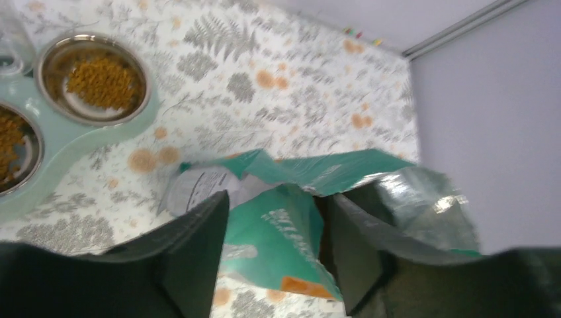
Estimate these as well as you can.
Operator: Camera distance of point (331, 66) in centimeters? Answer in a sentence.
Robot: I'd estimate 69.7 cm.
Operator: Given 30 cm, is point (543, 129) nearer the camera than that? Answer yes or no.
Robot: No
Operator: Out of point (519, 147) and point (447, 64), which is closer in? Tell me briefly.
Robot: Point (519, 147), I think.
